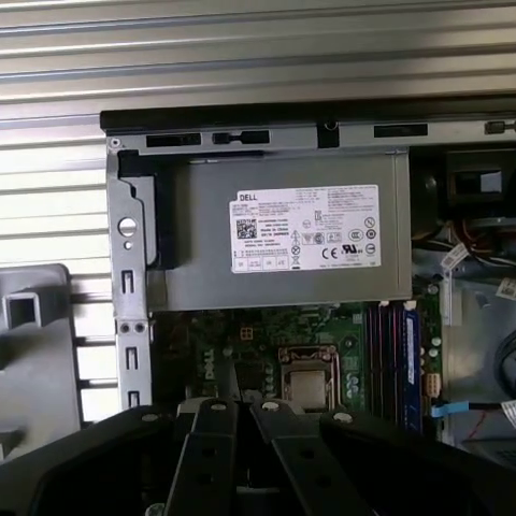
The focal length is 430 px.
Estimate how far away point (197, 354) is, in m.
0.368
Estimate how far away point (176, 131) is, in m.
0.209
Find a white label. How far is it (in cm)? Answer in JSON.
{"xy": [304, 228], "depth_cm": 22.1}
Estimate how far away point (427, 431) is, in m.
0.354
